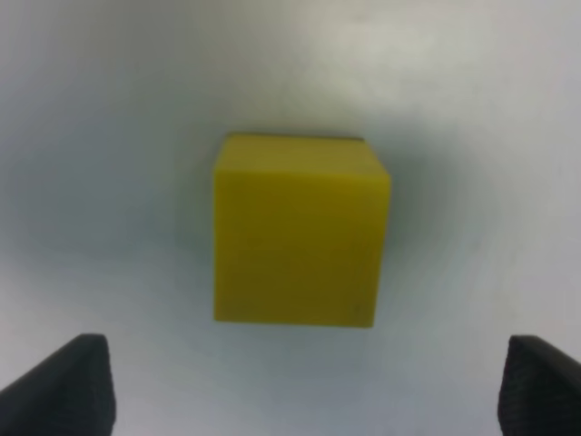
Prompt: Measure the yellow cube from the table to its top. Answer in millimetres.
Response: approximately 40 millimetres

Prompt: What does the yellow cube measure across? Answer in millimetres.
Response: approximately 40 millimetres

